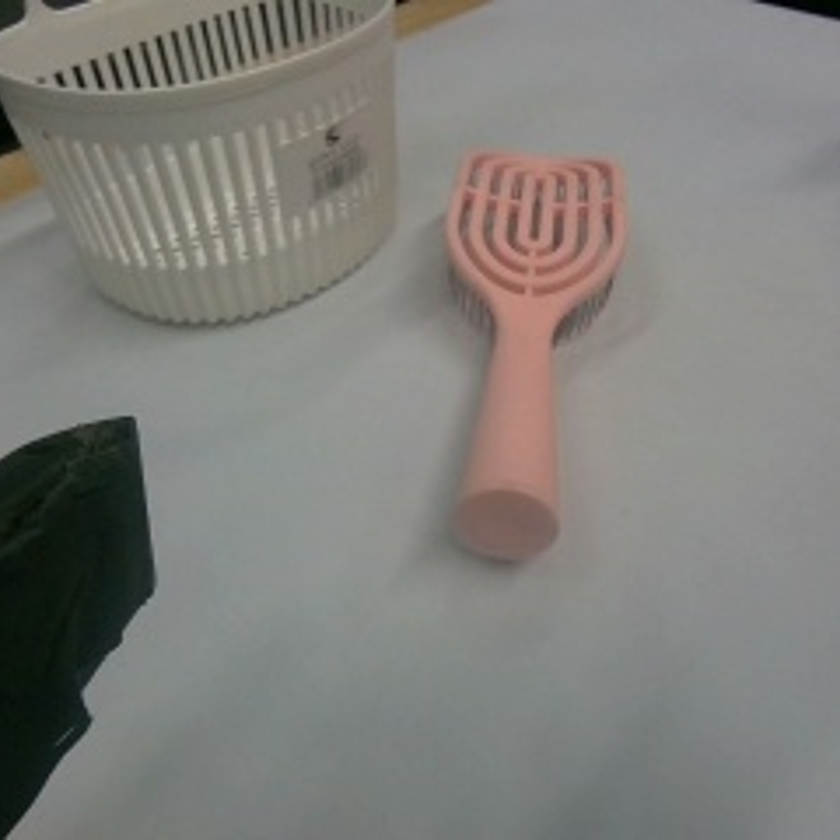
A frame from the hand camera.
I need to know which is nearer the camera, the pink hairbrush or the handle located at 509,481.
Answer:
The handle.
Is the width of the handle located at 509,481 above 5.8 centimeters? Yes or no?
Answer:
No.
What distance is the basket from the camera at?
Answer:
24.7 centimeters.
